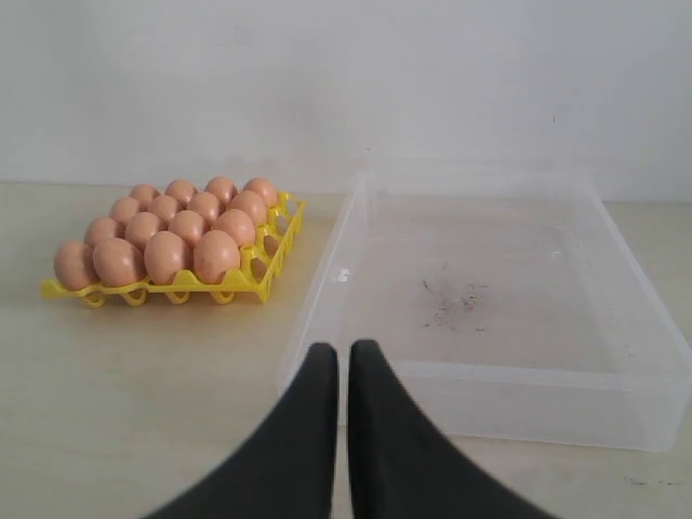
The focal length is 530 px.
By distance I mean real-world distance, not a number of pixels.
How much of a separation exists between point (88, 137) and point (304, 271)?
0.502 meters

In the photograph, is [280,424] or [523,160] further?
[523,160]

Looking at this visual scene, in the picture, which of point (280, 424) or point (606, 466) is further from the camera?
point (606, 466)

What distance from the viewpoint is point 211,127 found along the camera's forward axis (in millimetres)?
779

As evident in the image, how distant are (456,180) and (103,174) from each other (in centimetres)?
57.4

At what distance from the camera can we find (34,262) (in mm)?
647

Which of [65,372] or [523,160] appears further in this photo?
[523,160]

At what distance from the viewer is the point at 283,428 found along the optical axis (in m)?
0.082

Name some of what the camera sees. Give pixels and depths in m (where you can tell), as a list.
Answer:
- tray (283, 239): 0.591 m
- eggs (173, 227): 0.557 m
- box (325, 276)

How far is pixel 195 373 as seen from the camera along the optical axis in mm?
444

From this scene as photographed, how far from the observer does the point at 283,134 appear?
2.448ft

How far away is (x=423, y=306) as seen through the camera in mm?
497

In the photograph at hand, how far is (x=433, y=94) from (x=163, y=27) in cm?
37.6

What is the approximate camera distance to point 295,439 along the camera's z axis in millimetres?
79

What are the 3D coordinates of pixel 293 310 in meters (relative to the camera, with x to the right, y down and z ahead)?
(-0.048, 0.070, 0.507)

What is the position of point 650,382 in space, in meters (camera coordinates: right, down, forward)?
(0.183, 0.087, 0.323)

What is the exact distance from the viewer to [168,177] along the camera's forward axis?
2.781ft

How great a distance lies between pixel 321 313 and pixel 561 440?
7.95 inches
